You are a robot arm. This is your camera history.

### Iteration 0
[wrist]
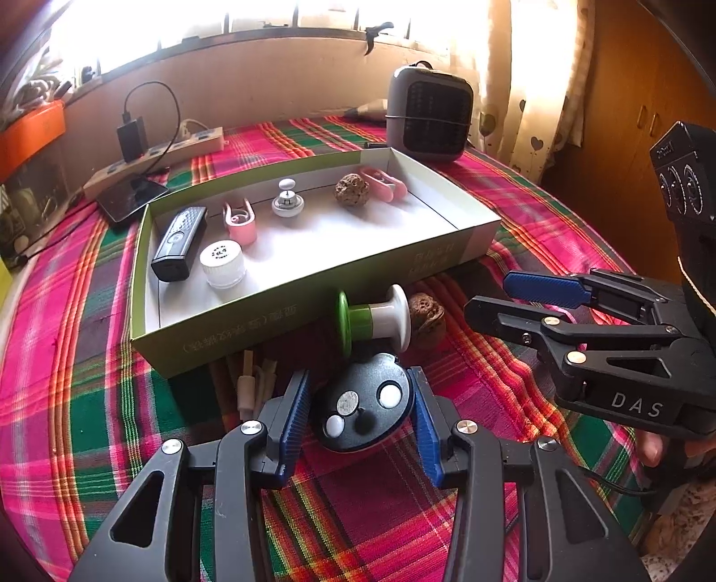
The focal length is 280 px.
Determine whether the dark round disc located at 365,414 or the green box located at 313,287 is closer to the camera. The dark round disc.
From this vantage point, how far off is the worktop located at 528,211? 28.2 centimeters.
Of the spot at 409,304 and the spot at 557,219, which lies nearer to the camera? The spot at 409,304.
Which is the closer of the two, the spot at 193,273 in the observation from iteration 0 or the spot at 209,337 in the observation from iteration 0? The spot at 209,337 in the observation from iteration 0.
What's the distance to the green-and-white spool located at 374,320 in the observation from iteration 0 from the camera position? 12.7 centimeters.

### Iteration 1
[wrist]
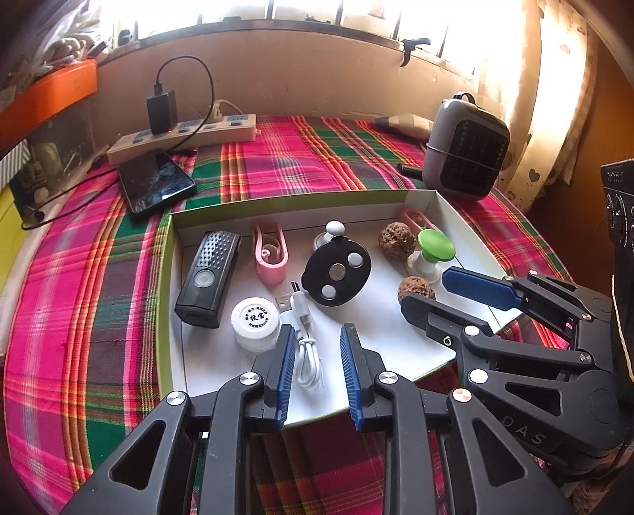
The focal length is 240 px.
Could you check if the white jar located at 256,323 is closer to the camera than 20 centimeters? Yes.
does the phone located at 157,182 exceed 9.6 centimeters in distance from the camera Yes.
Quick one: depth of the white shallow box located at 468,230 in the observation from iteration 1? 19.0 centimeters.
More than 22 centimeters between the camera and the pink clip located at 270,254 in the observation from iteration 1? No.
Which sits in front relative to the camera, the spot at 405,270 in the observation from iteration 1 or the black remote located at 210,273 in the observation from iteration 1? The black remote located at 210,273 in the observation from iteration 1.
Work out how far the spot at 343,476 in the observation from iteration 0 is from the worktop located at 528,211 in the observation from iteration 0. 34.1 centimeters.
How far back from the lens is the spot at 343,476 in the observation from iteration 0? 10.1 centimeters.
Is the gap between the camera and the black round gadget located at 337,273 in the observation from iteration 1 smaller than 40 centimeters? Yes.
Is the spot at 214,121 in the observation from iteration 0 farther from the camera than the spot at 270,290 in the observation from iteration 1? Yes.
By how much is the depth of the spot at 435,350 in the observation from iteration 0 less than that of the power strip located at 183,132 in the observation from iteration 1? 13.7 centimeters.
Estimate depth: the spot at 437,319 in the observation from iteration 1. 11.2 centimeters.
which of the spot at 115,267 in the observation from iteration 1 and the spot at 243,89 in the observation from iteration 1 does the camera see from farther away The spot at 243,89 in the observation from iteration 1.
